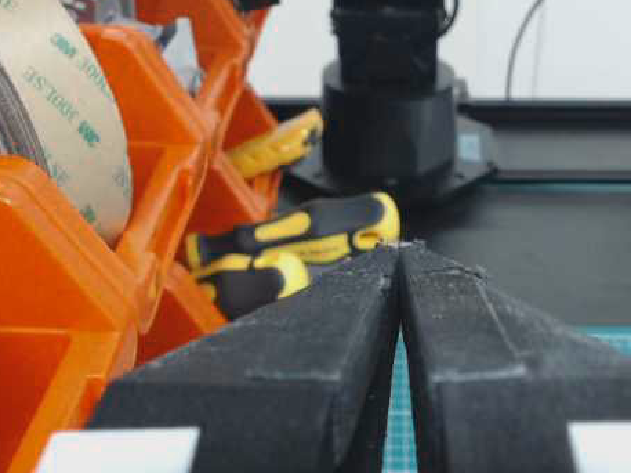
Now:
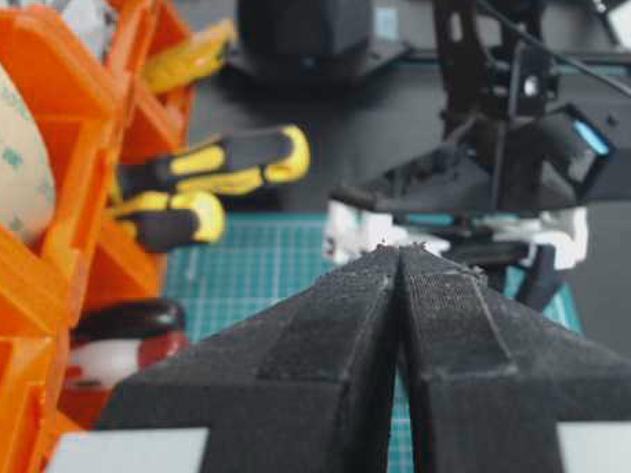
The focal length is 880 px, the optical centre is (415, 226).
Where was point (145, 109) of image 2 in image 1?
[228, 179]
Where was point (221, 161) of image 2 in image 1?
[307, 227]
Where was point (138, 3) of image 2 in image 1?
[228, 59]
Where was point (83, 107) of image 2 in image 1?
[168, 132]
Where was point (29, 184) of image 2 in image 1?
[105, 169]
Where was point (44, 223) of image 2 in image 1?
[120, 226]
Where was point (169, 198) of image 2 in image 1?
[252, 259]
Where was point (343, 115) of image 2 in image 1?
[427, 233]
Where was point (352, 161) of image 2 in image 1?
hidden
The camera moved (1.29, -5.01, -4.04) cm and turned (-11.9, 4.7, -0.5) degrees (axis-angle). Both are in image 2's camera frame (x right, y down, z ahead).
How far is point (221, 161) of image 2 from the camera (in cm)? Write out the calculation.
Same point in image 1: (307, 227)
Lens distortion: small
Corrected for the turn = (307, 227) rotated by (11.9, -4.7, 0.5) degrees = (230, 39)
Disparity in y = 39 - 161 = -122 px
Pixels from centre = 39 - 226 = -187 px
Depth = (focal length * move down - pixels from centre * move ahead) / disparity = (880 * (-5.01) - (-187) * (-4.04)) / (-122) = (-4408.8 - 755.48) / (-122) = -5164.28 / (-122) = 42.3 cm
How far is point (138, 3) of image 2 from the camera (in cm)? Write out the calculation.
Same point in image 1: (228, 59)
Lens distortion: small
Corrected for the turn = (228, 59) rotated by (11.9, -4.7, 0.5) degrees = (138, -150)
Disparity in y = -150 - 3 = -153 px
Pixels from centre = -150 - 226 = -376 px
Depth = (focal length * move down - pixels from centre * move ahead) / disparity = (880 * (-5.01) - (-376) * (-4.04)) / (-153) = (-4408.8 - 1519.04) / (-153) = -5927.84 / (-153) = 38.7 cm
